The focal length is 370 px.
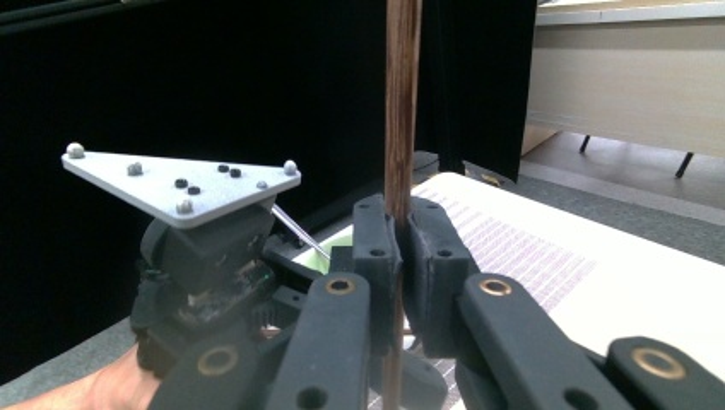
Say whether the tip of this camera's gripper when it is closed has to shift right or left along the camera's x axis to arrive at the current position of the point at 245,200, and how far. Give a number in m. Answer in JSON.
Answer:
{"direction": "left", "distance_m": 0.060}

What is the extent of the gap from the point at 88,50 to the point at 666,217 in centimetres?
192.9

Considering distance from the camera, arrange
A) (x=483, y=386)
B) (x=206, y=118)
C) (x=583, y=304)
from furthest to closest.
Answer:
(x=206, y=118), (x=583, y=304), (x=483, y=386)

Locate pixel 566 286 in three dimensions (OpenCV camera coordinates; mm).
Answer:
(225, 91, 404)

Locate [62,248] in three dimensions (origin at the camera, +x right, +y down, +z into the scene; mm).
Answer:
(-833, 126, 1026)

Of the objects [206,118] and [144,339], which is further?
[206,118]

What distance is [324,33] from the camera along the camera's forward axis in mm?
1280

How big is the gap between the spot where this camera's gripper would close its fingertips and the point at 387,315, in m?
0.038

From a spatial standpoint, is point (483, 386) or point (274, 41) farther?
point (274, 41)

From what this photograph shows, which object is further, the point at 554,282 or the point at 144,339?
the point at 554,282

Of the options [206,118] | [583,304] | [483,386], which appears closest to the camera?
[483,386]

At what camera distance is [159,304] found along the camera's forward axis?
0.161 meters

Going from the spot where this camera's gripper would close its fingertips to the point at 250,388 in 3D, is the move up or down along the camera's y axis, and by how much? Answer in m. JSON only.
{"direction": "down", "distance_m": 0.019}

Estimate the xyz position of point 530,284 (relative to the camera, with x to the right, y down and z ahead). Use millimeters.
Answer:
(191, 91, 417)

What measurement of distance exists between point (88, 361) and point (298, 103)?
45.70 inches

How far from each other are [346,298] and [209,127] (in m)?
1.206

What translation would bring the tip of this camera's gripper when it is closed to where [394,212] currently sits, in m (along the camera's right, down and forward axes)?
(0.000, -0.004, -0.016)

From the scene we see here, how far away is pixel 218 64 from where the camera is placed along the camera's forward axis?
110.1 centimetres

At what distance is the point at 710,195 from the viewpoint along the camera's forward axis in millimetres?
1438

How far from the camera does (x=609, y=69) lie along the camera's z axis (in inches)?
53.59

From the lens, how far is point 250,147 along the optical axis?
1.260m

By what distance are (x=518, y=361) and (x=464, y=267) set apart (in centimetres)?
2.5

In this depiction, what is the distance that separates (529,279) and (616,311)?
87 mm

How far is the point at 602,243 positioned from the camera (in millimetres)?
448

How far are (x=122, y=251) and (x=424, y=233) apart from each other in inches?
50.40

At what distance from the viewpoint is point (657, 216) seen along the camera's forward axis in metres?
1.408

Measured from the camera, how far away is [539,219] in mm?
508
